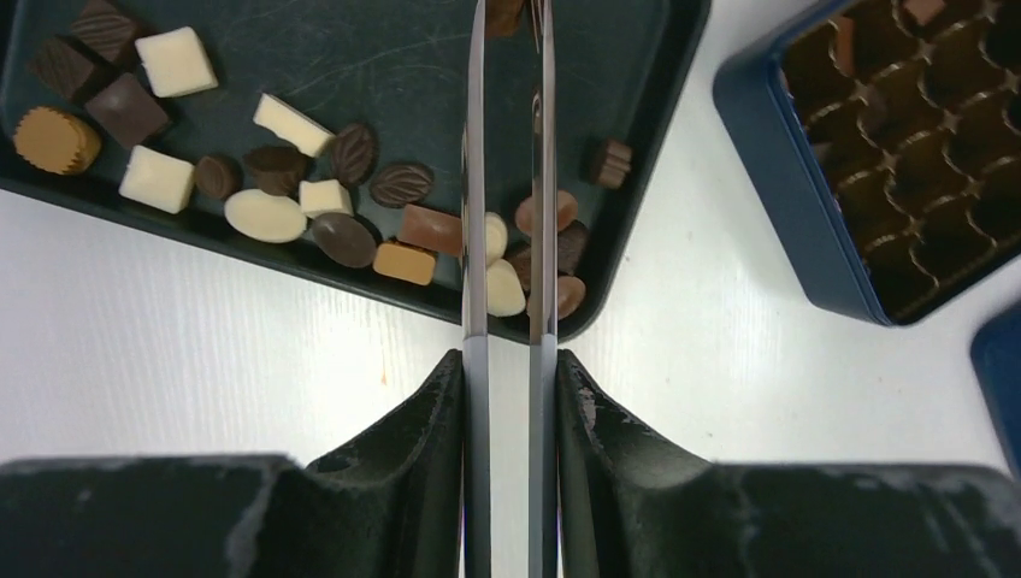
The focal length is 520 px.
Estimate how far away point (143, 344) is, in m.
0.290
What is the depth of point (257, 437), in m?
0.309
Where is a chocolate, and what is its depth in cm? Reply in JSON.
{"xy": [402, 183], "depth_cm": 28.1}
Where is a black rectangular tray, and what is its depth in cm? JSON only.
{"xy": [363, 60], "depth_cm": 28.0}
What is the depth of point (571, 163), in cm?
30.8
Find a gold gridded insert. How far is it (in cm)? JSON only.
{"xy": [909, 102], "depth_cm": 29.5}
